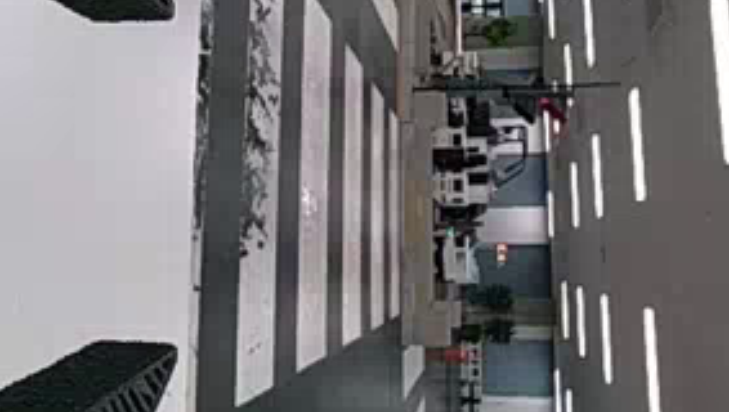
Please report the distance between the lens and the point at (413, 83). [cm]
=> 666 centimetres
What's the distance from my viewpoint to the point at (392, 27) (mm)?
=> 6270 millimetres
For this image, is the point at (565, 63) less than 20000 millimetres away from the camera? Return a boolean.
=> true
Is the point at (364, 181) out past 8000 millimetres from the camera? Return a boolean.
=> false
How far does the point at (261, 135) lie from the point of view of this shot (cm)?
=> 265 centimetres
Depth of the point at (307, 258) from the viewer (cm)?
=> 328 centimetres
